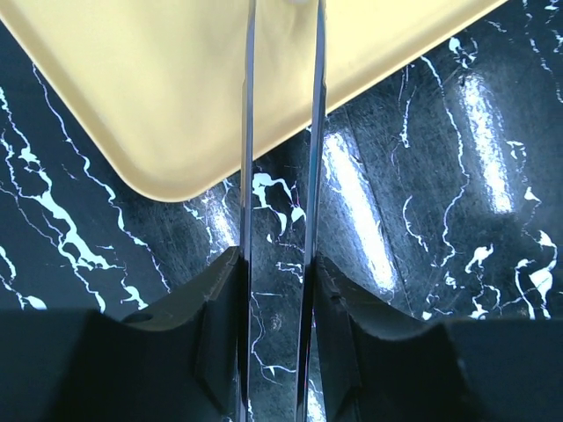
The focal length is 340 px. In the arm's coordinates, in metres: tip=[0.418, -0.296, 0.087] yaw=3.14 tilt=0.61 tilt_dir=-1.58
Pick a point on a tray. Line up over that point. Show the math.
Tray: at (147, 72)
Spot straight below the gripper: (279, 215)
Gap right in the image: about -0.075 m
Gap up in the image: about 0.085 m
Image right, in the arm's axes = (cos(yaw), sin(yaw)) = (cos(3.14), sin(3.14)) = (-1.000, 0.002)
Image up, in the arm's axes = (-sin(yaw), cos(yaw)) = (-0.002, -1.000)
Move = gap right * image right + gap up * image up = -0.075 * (-1.000, 0.002) + 0.085 * (-0.002, -1.000) = (0.075, -0.085) m
New position = tip + move = (0.418, -0.296) + (0.075, -0.085) = (0.493, -0.381) m
Length of the move = sqrt(0.075^2 + (-0.085)^2) = 0.113 m
Lined up before moving (within 0.02 m)? 0.113 >= 0.02, so no
